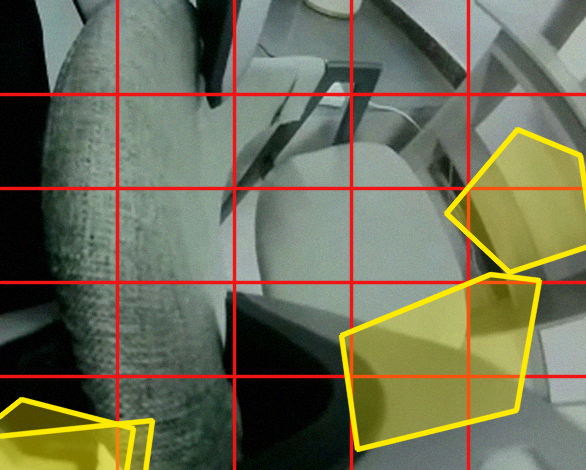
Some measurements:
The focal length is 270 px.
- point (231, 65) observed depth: 13.3 cm
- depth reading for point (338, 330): 8.5 cm
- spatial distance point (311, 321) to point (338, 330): 1.0 cm
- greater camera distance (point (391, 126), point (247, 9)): point (391, 126)
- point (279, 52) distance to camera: 88.4 cm
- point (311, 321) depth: 9.1 cm
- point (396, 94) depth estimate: 99.0 cm
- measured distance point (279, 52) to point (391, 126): 48.9 cm
